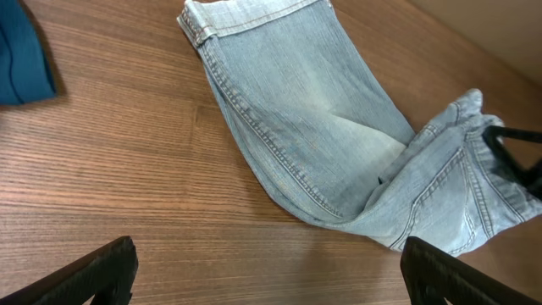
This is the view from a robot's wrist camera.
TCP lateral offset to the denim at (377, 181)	right: 12.8 centimeters
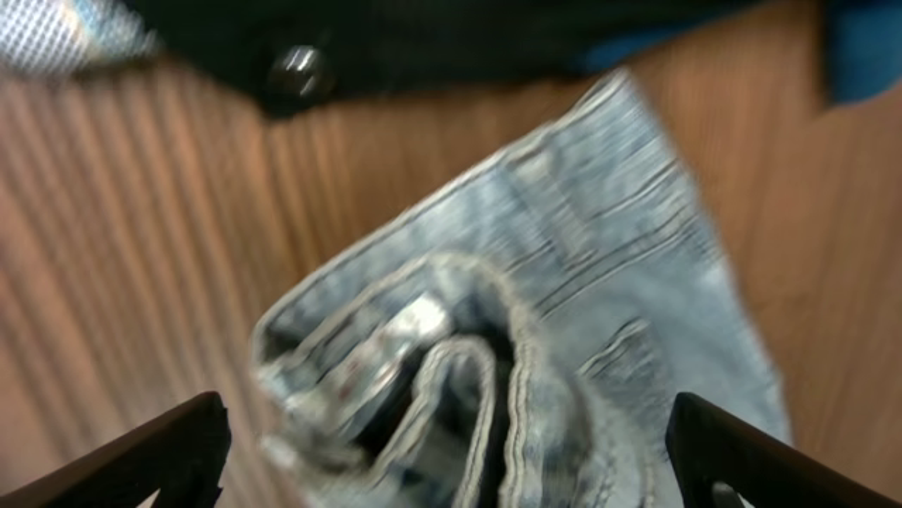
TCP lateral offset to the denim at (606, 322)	right: 6.5 centimeters
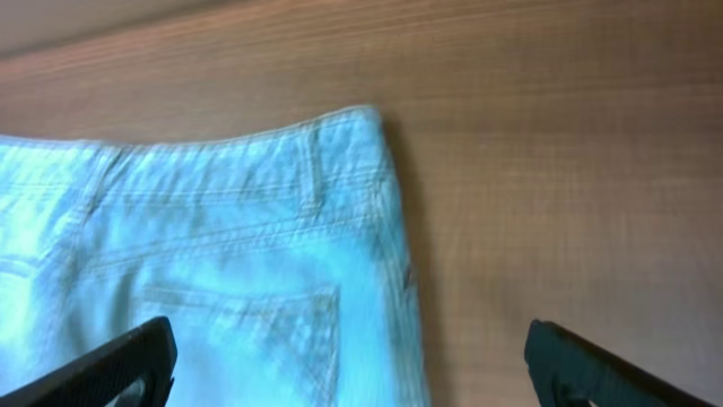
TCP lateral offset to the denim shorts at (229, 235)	left: 8.3 centimeters
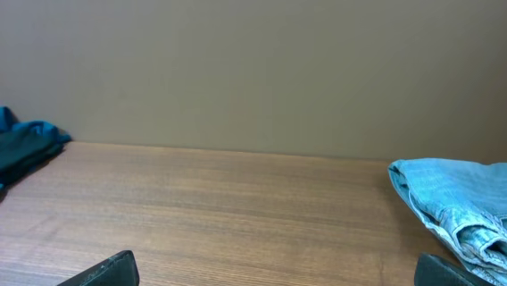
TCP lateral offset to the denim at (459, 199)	right: 22.5 centimeters
